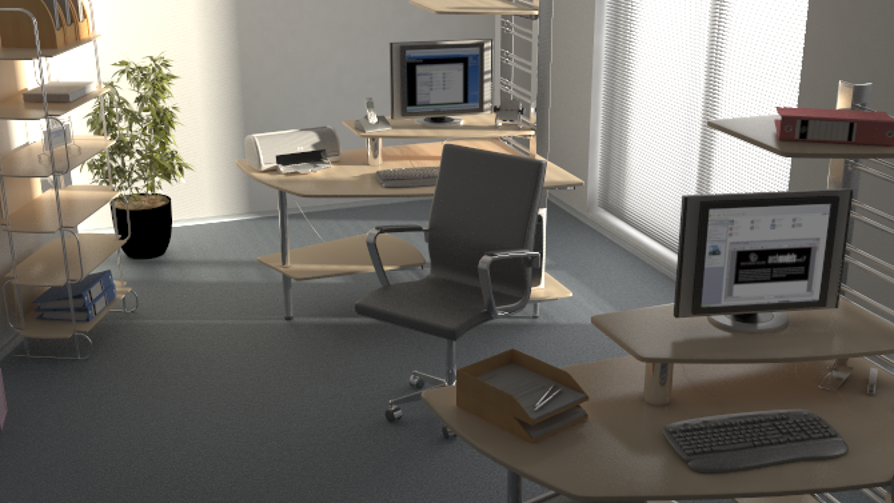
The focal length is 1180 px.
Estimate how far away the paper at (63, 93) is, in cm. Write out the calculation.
Opposite edges: (23, 91), (92, 91)
Physical span ~ 31.3 cm
Span in the image = 92 - 23 = 69 px
Depth = focal length * physical span / span in the image = 1180 * 31.3 / 69 = 535.3 cm
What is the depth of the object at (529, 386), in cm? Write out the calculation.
Opposite edges: (457, 370), (585, 401)
Physical span ~ 37.1 cm
Span in the image = sqrt((585 - 457)**2 + (401 - 370)**2) = 132 px
Depth = focal length * physical span / span in the image = 1180 * 37.1 / 132 = 331.7 cm
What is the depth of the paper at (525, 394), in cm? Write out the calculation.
Opposite edges: (478, 376), (586, 399)
Physical span ~ 31.2 cm
Span in the image = sqrt((586 - 478)**2 + (399 - 376)**2) = 110 px
Depth = focal length * physical span / span in the image = 1180 * 31.2 / 110 = 334.7 cm
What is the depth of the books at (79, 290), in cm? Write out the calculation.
Opposite edges: (39, 304), (113, 283)
Physical span ~ 36.7 cm
Span in the image = sqrt((113 - 39)**2 + (304 - 283)**2) = 77 px
Depth = focal length * physical span / span in the image = 1180 * 36.7 / 77 = 562.4 cm
